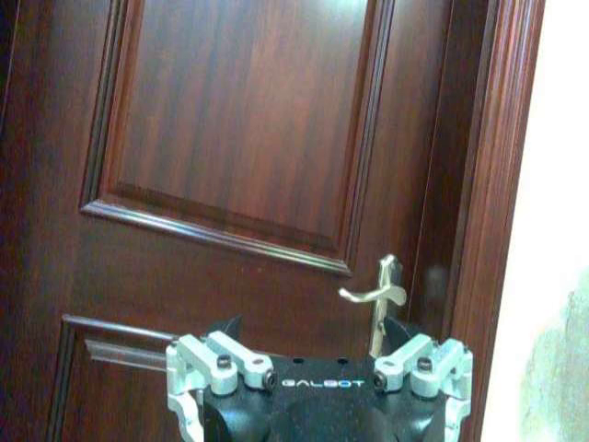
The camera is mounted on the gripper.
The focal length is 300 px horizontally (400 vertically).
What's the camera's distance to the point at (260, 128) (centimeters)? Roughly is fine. 50
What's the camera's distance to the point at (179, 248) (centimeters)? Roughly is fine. 48
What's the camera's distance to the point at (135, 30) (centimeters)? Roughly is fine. 46
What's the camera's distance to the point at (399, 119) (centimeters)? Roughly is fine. 54
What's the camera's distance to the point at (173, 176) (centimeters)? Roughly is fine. 48
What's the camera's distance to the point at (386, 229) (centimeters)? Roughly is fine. 54
